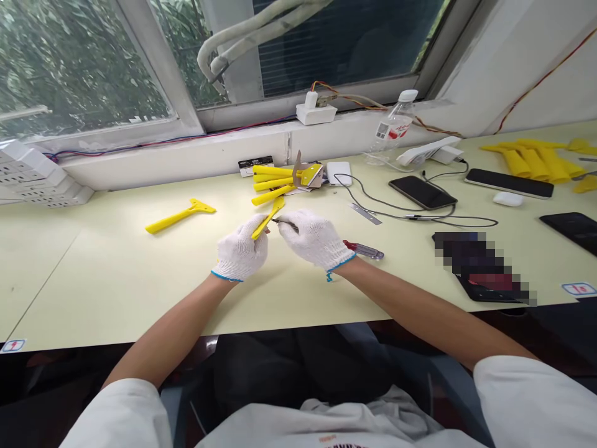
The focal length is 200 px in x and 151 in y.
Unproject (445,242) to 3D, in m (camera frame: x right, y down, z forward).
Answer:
(0.282, 0.051, 0.472)

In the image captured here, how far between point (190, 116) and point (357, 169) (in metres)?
0.527

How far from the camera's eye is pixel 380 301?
13.09 inches

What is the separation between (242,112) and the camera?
22.87 inches

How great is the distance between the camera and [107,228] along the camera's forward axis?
18.44 inches

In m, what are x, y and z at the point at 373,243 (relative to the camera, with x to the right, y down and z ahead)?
(0.151, 0.057, 0.471)

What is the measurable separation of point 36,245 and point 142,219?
27.9 centimetres

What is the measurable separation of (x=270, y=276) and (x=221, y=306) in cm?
11.9

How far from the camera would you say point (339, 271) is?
329 millimetres

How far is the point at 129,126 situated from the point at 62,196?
0.376 m

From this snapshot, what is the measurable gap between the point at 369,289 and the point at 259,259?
0.176 meters

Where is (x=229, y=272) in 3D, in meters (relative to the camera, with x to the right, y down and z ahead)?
(-0.120, 0.110, 0.318)

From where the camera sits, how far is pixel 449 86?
2.069 feet

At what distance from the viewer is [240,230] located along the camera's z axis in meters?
0.317

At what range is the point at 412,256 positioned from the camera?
1.496ft

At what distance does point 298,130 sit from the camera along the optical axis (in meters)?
0.582

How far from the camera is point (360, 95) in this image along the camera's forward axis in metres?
0.605

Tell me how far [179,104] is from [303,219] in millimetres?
552
